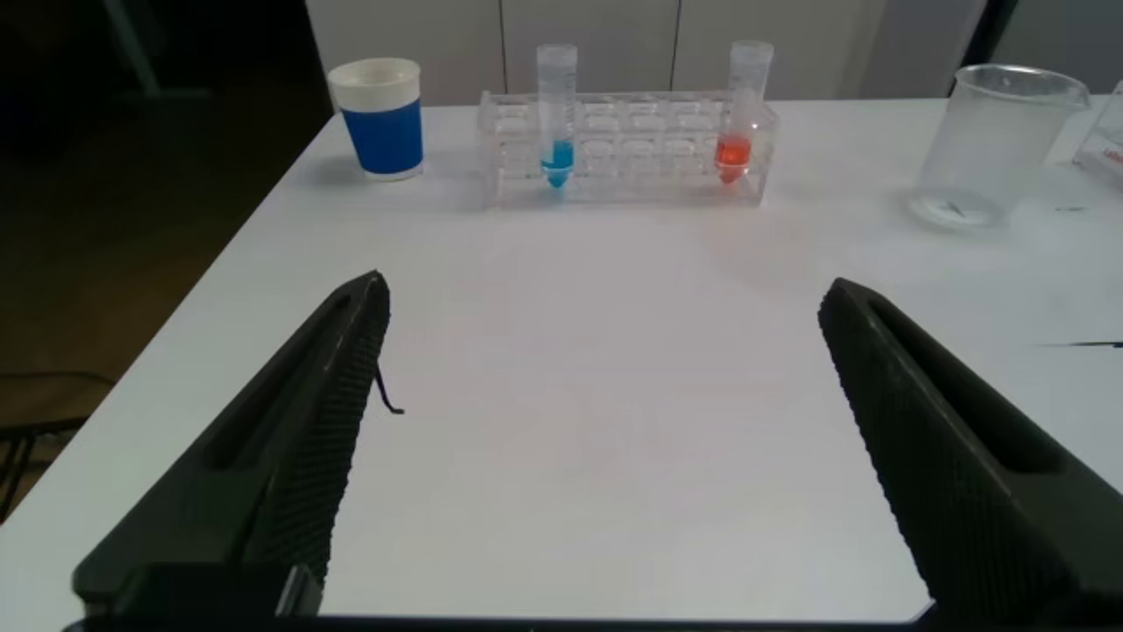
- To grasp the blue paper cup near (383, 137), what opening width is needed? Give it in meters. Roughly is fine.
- approx. 0.06 m
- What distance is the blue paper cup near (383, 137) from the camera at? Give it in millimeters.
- approx. 495 mm
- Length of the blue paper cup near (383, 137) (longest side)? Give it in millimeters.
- approx. 108 mm
